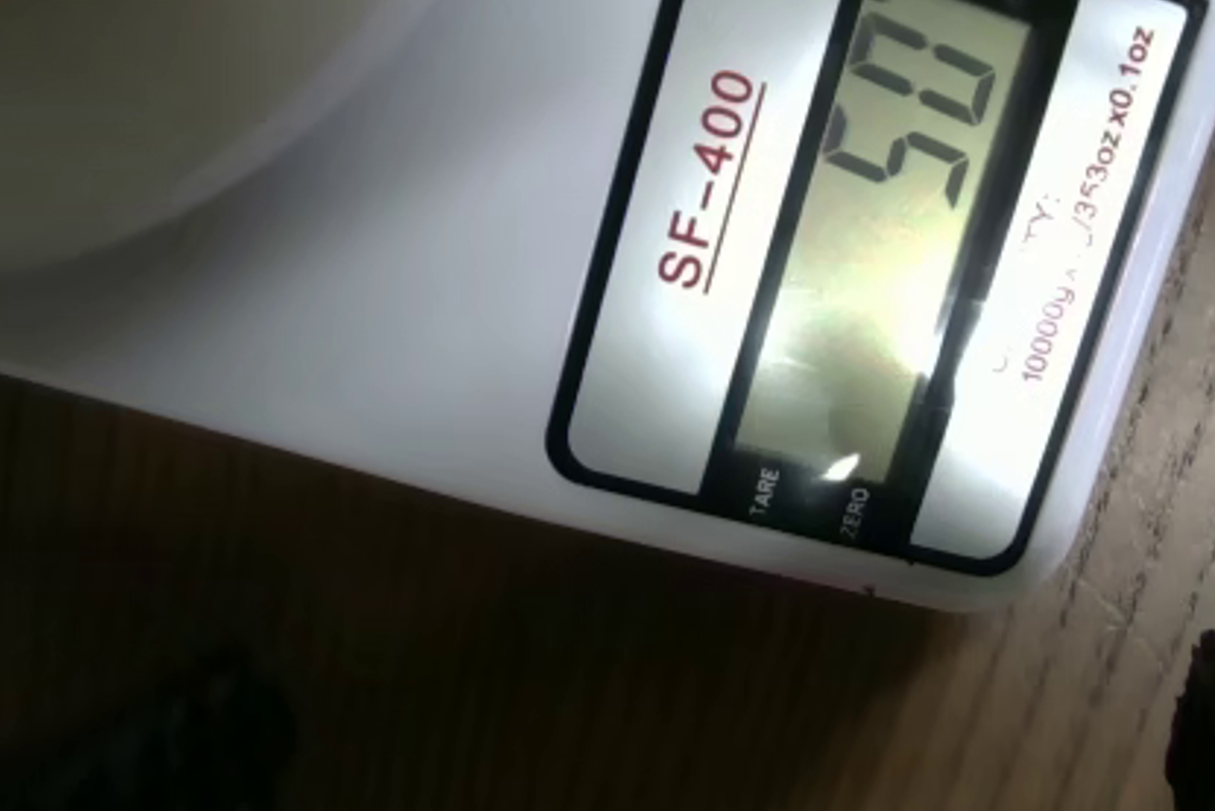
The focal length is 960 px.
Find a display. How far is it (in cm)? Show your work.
Location: (932, 60)
Edge pixels: (804, 210), (959, 255)
Size in pixels = √((959 − 804)² + (255 − 210)²) = 161 px
Actual size ≈ 1.8 cm
Distance = focal length × actual size / size in pixels = 960 × 1.8 / 161 = 10.7 cm
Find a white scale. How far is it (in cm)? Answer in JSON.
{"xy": [686, 282], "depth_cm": 9.9}
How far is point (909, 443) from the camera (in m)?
0.106
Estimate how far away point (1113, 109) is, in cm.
10.3
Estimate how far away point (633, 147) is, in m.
0.097
